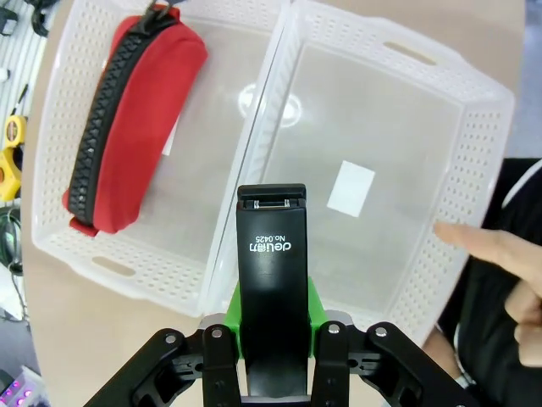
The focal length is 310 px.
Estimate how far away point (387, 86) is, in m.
0.280
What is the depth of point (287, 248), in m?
0.111
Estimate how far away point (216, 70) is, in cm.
28.8
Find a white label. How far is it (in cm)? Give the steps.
Pixel: (354, 178)
Opposite edges: (342, 212), (359, 166)
Apparent span = sqrt((359 - 342)^2 + (212 - 166)^2) = 49 px
True span ≈ 5.0 cm
Distance from the camera = focal length * true span / apparent span = 310 * 5.0 / 49 = 31.6 cm
